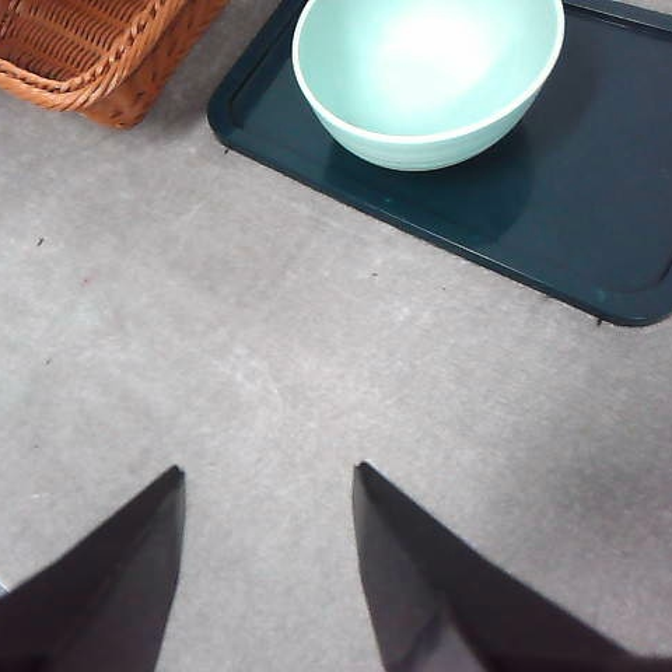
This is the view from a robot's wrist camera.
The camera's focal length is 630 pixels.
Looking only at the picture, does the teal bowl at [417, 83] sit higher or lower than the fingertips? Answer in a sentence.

The teal bowl at [417, 83] is higher in the picture.

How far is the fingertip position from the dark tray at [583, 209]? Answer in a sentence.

It's 9.7 inches.

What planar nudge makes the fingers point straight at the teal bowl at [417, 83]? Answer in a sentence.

Shift it 3.2 inches right and 2.9 inches up.

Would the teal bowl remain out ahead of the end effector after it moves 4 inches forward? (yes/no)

Yes

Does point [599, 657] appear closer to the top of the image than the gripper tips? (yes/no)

No.

